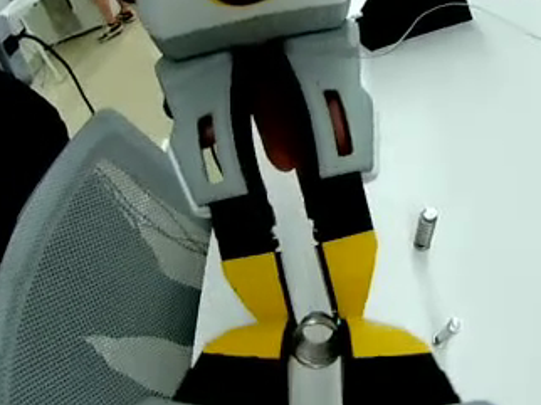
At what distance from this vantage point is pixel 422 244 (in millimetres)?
301

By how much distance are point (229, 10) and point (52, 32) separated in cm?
425.2

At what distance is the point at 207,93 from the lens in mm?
131

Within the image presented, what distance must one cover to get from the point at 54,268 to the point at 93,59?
299.5cm

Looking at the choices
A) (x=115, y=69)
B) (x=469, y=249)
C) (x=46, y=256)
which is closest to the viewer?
(x=46, y=256)

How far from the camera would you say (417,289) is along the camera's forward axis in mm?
291

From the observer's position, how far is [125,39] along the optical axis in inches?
105.19

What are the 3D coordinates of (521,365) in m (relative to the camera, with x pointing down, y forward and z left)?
(0.150, 0.223, -0.204)

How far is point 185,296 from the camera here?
0.402 metres

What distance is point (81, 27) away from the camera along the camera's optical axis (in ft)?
10.276

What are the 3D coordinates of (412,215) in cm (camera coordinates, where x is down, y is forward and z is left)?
(1.6, 33.3, -14.0)

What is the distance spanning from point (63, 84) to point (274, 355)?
3160 mm

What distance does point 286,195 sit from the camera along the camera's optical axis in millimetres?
384

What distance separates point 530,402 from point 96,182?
1.427 feet

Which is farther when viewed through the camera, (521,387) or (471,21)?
(471,21)

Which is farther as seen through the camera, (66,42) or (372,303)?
(66,42)

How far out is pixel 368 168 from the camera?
0.126m

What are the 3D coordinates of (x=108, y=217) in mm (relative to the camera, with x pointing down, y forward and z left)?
(19, 326, 161)

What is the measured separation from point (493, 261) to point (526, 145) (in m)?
0.165

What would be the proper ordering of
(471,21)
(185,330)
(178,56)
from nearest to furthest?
1. (178,56)
2. (185,330)
3. (471,21)

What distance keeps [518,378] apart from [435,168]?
23.8cm

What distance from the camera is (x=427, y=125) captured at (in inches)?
15.41

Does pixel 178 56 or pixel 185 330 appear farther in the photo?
pixel 185 330
